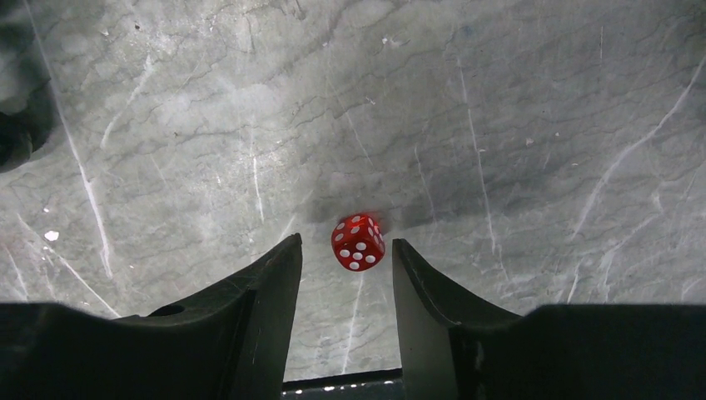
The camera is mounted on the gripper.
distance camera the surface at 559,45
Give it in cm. Roughly 12.1 centimeters.
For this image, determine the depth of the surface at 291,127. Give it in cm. 14.0 centimeters, roughly.
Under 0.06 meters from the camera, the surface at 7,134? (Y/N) N
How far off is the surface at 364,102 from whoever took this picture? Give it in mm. I'd estimate 134 millimeters.
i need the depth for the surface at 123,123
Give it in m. It's about 0.142 meters away.
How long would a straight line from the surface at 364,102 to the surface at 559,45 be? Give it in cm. Roughly 6.9 centimeters.
